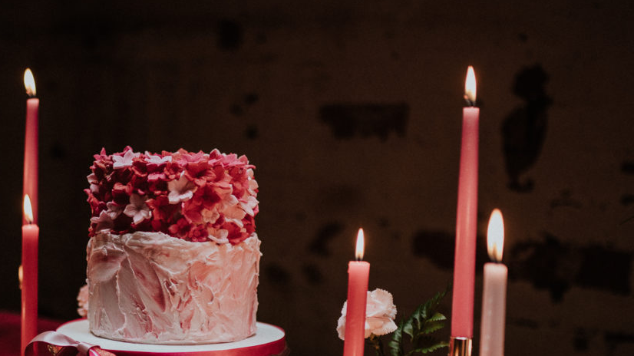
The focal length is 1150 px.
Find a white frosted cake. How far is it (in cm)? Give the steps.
Position in the image: (173, 247)
Opposite edges: (168, 154), (177, 344)
Apparent span = sqrt((177 - 168)**2 + (344 - 154)**2) = 190 px
True span ~ 21.2 cm
Depth = focal length * true span / apparent span = 1150 * 21.2 / 190 = 128.3 cm
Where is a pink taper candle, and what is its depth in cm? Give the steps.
Position in the image: (467, 215)
Opposite edges: (460, 335), (471, 68)
Apparent span = sqrt((471 - 460)**2 + (335 - 68)**2) = 267 px
True span ~ 23.5 cm
Depth = focal length * true span / apparent span = 1150 * 23.5 / 267 = 101.2 cm
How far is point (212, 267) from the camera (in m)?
1.283
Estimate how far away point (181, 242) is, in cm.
126.3
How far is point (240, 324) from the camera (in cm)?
133.8
